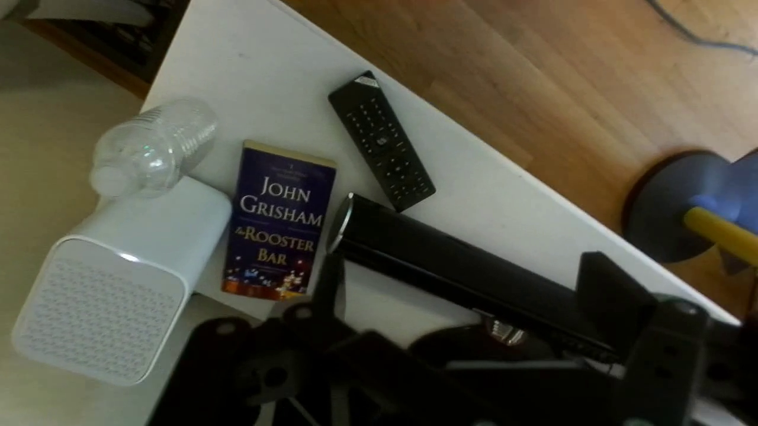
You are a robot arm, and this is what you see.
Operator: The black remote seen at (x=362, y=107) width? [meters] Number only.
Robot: 0.054
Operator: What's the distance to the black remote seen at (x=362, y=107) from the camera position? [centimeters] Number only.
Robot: 46.9
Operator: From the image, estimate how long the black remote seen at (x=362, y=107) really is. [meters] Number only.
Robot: 0.159
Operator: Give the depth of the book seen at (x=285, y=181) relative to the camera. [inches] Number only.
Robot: 19.3
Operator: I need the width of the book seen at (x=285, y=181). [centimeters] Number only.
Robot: 10.4
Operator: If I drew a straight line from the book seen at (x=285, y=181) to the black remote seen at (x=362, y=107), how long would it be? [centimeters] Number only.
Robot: 12.0
